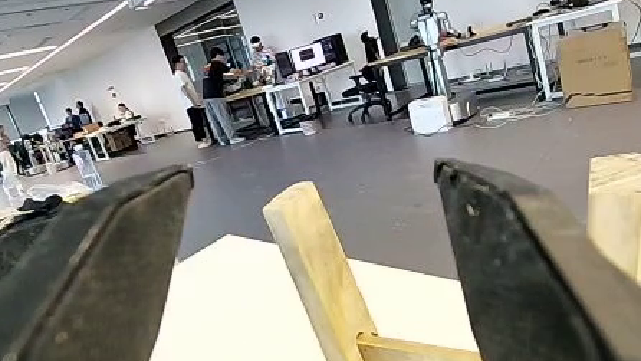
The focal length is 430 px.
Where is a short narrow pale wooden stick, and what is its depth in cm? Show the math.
Pixel: (338, 331)
Opposite edges: (314, 328), (365, 306)
Size in the image = sqrt((365 - 314)^2 + (328 - 306)^2) = 56 px
Physical size: about 2.5 cm
Distance = focal length * physical size / size in the image = 430 * 2.5 / 56 = 19.2 cm
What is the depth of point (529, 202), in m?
0.068
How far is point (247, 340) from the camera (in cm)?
49.3
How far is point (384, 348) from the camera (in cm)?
18.1
